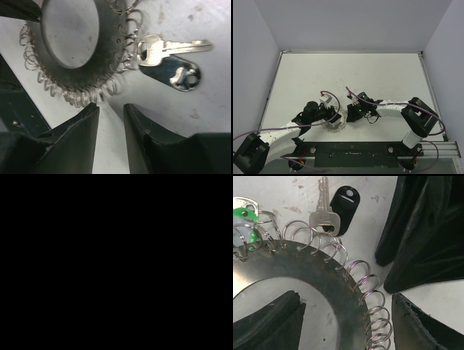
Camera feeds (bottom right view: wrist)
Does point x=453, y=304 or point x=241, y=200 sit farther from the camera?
Point x=453, y=304

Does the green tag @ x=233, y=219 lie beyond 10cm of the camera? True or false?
True

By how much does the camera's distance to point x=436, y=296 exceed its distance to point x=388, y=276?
5.6cm

